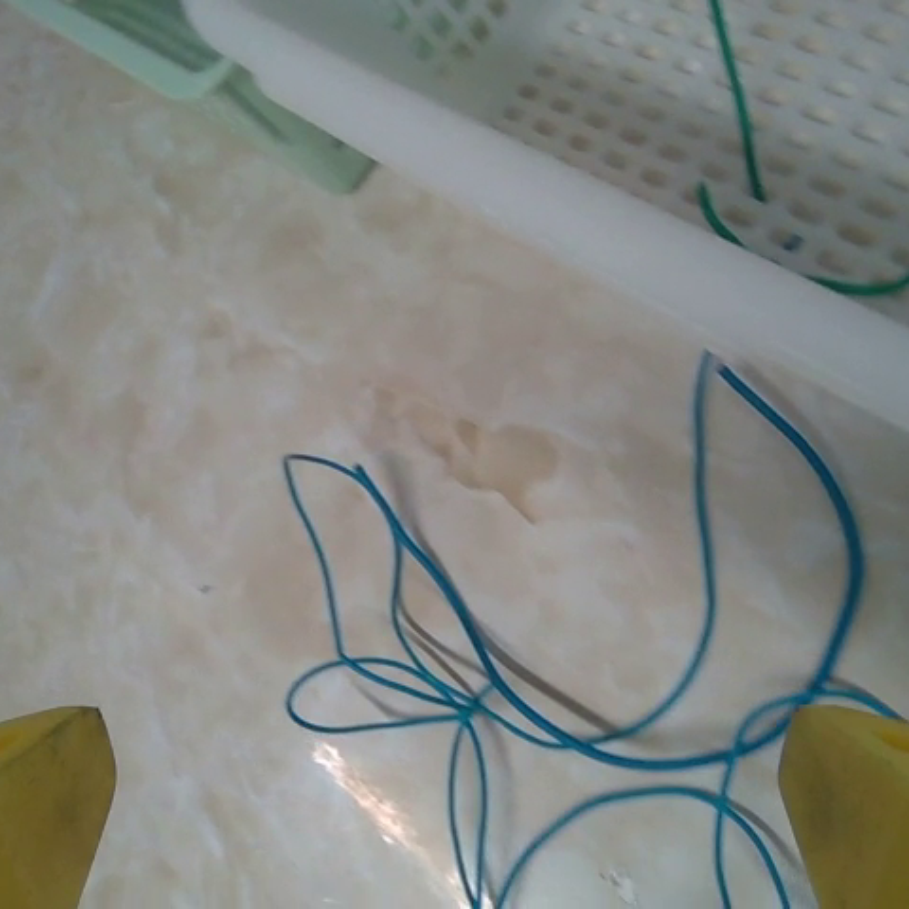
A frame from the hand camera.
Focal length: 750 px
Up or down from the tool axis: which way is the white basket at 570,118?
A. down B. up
B
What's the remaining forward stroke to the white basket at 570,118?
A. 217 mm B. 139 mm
A
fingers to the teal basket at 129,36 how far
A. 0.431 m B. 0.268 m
B
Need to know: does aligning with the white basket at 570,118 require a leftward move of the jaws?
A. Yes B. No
B
